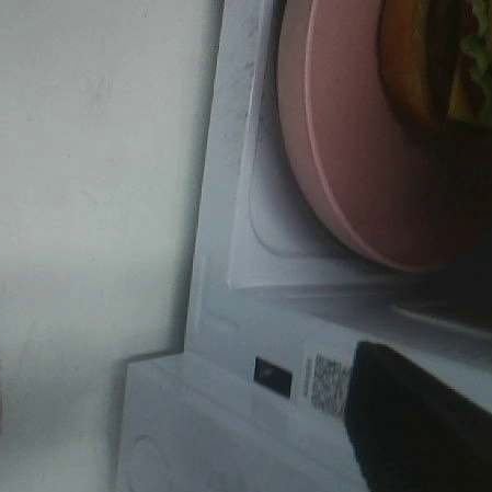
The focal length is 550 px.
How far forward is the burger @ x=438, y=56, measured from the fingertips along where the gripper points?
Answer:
176 mm or so.
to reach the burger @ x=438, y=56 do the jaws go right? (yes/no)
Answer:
yes
